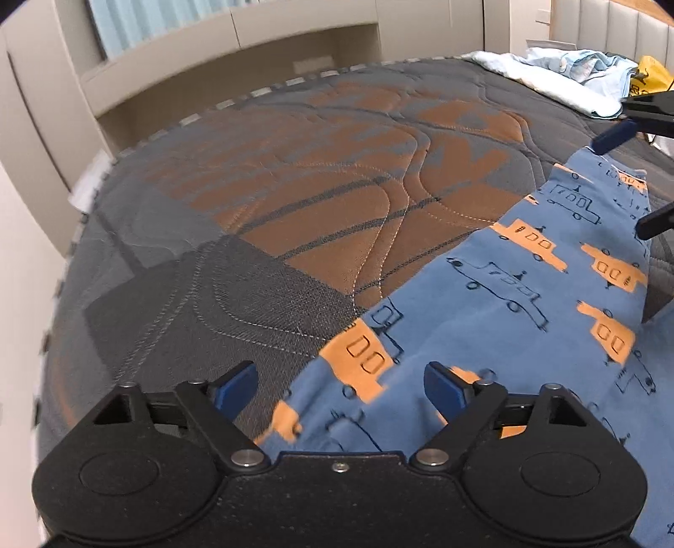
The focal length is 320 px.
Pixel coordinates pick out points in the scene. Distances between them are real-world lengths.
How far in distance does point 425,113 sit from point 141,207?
0.511 m

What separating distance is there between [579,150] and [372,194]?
0.408 metres

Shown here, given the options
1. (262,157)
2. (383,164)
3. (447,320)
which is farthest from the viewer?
(262,157)

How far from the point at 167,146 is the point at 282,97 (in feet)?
1.003

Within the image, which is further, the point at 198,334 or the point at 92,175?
the point at 92,175

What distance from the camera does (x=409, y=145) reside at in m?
0.406

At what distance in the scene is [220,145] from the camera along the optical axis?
0.505m

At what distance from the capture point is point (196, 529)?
3.8 cm

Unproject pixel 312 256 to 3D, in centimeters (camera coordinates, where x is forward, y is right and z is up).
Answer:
(28.2, -2.5, 3.3)

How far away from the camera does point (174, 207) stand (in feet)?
1.255

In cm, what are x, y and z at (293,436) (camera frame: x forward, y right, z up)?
(16.9, -2.7, -8.4)

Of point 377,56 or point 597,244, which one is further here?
point 377,56

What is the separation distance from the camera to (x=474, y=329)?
0.200 m

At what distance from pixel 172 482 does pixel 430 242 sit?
0.881ft

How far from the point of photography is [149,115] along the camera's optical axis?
1235mm

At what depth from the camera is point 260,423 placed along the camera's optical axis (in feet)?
0.622

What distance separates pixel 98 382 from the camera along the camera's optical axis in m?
0.219
